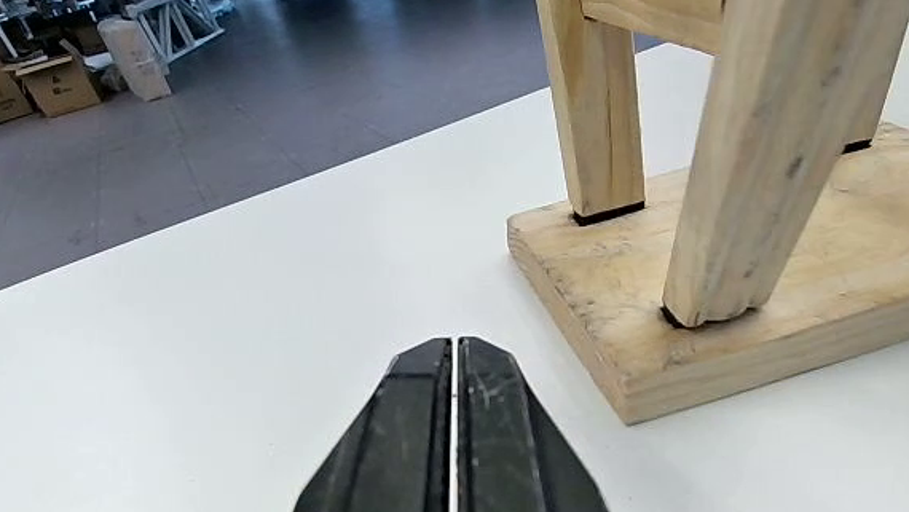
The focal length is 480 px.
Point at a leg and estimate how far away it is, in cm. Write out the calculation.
Position in the image: (590, 67)
Opposite edges: (549, 71), (633, 63)
Size in pixels = sqrt((633 - 549)^2 + (71 - 63)^2) = 84 px
Real size: about 3.8 cm
Depth = focal length * real size / size in pixels = 480 * 3.8 / 84 = 21.7 cm
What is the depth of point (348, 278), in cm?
29.6
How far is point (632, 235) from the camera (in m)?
0.24
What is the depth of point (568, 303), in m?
0.21
